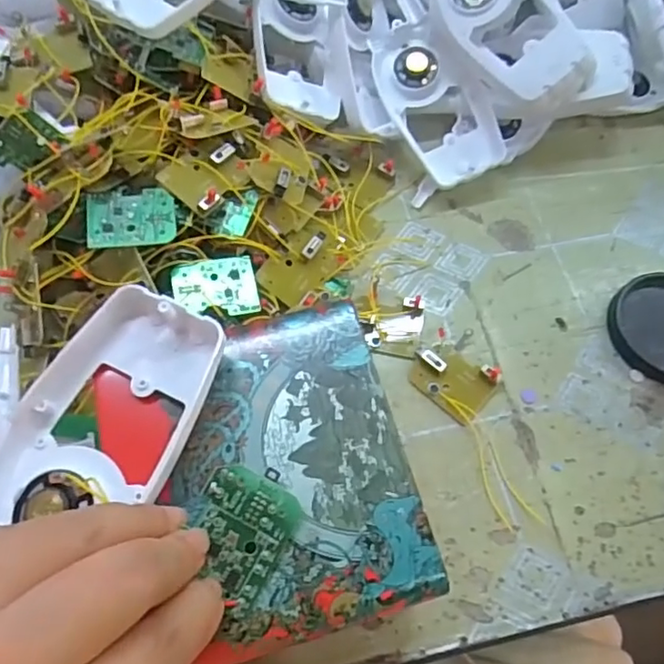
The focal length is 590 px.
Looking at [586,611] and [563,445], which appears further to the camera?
[563,445]

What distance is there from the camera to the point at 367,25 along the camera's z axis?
1.275ft

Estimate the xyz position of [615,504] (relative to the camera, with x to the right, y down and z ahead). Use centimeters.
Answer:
(14.4, 8.8, 30.1)

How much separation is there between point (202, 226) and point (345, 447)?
0.161m

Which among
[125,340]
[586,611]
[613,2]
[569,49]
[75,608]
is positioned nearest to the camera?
[75,608]

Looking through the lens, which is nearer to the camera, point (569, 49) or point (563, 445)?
point (563, 445)

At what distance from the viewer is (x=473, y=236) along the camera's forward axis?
1.226 feet

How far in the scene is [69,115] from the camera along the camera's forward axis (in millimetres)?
332

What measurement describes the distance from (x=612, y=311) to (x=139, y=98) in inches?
11.63

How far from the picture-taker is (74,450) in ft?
0.711

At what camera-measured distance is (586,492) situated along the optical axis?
0.303 m

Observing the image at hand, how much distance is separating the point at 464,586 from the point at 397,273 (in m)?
0.177

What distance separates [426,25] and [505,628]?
14.08 inches

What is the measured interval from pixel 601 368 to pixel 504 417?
6.6 centimetres

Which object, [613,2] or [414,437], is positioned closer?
[414,437]

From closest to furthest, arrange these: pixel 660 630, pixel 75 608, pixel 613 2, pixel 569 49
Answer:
pixel 75 608, pixel 569 49, pixel 613 2, pixel 660 630

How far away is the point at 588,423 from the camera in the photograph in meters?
0.320

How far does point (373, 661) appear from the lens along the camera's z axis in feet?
0.877

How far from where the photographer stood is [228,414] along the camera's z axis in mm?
223

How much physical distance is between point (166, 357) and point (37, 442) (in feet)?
0.182

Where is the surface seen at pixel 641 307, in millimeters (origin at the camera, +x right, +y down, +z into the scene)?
(182, -14, 349)

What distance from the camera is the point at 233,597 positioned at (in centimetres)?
19.2

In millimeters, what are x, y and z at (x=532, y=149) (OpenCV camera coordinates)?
(137, -125, 404)
